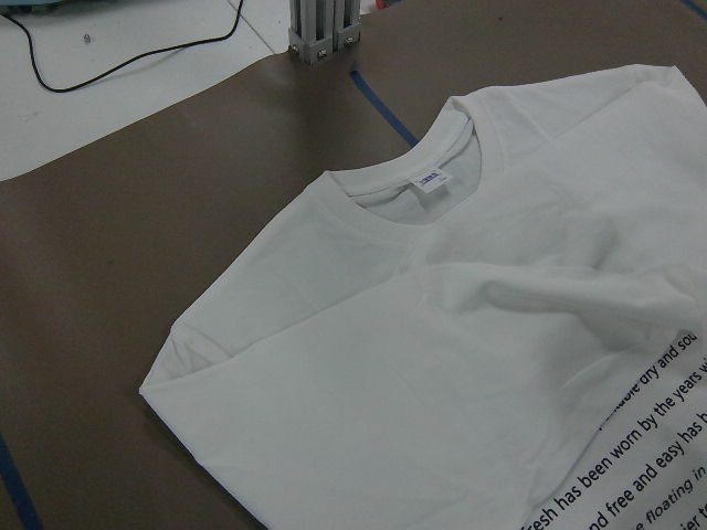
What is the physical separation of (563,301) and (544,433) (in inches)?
4.21

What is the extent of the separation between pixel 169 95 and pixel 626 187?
0.51 m

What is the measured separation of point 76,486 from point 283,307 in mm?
180

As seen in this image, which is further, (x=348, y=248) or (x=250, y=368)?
(x=348, y=248)

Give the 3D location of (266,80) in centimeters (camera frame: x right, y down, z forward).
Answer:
(-8.4, -18.1, 49.4)

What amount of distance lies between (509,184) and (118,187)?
0.34 metres

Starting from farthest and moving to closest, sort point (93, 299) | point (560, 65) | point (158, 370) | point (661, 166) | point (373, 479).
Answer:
point (560, 65) → point (661, 166) → point (93, 299) → point (158, 370) → point (373, 479)

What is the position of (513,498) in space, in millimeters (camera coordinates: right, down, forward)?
(106, 154, 343)

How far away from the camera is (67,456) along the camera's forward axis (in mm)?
342

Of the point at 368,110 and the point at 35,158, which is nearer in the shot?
the point at 368,110

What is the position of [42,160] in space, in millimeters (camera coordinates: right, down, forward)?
(-343, -118, 564)

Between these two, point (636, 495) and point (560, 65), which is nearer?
point (636, 495)

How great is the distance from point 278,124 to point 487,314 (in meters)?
0.25

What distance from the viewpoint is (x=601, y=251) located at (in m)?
0.43

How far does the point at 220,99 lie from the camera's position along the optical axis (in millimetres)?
481

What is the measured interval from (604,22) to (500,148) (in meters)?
0.23

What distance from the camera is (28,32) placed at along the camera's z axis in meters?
0.64

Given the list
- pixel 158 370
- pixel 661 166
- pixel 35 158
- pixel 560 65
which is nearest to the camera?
pixel 158 370

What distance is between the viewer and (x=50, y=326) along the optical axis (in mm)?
379

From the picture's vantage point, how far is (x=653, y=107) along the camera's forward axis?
0.50m

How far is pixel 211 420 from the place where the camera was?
0.35 metres

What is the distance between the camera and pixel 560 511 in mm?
343

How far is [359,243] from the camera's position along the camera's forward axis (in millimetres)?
424
